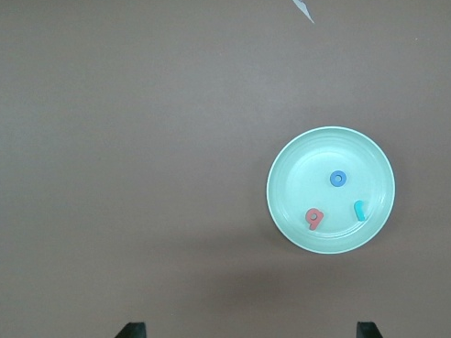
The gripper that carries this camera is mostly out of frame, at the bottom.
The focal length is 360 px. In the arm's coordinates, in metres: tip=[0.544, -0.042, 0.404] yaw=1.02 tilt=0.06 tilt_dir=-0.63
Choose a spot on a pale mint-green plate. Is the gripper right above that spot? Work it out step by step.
Pale mint-green plate: pixel (300, 186)
Spot straight below the gripper: (269, 198)
Offset right in the picture ~ 0.048 m
Offset up in the picture ~ 0.014 m
Picture right, in the arm's axes = (cos(yaw), sin(yaw)) = (cos(1.02), sin(1.02)) = (0.523, 0.852)
Picture up, in the arm's axes = (-sin(yaw), cos(yaw)) = (-0.852, 0.523)
Move = offset right * picture right + offset up * picture up = 0.048 * (0.523, 0.852) + 0.014 * (-0.852, 0.523) = (0.013, 0.048) m
Target = tip + move = (0.544, -0.042) + (0.013, 0.048) = (0.557, 0.006) m
Distance to move = sqrt(0.013**2 + 0.048**2) = 0.050 m
Lined up (within 0.02 m)? 0.050 >= 0.02, so no
